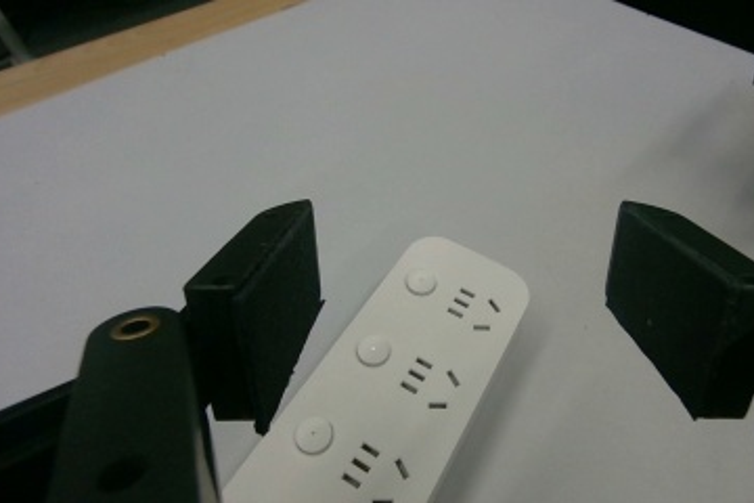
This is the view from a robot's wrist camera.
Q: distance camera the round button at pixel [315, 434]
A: 176 mm
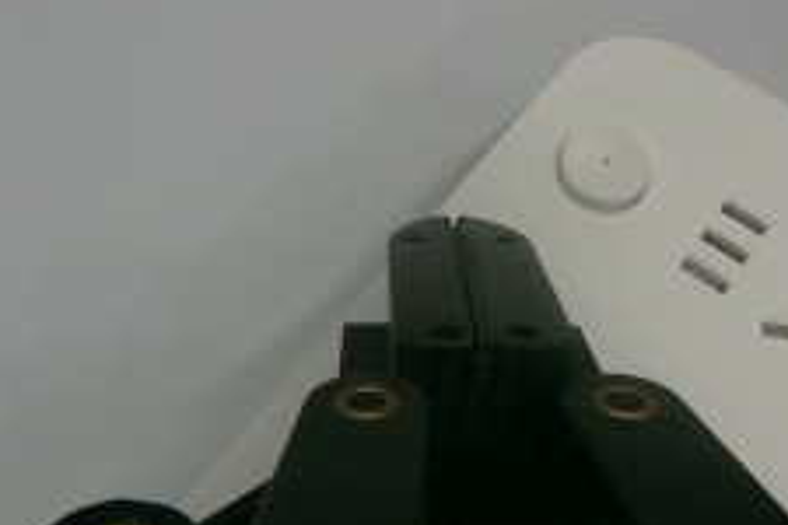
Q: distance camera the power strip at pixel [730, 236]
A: 117 mm
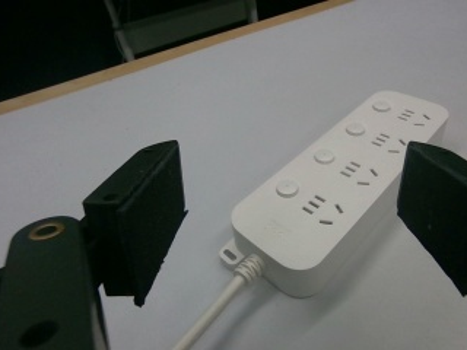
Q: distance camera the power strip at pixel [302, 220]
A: 191 mm
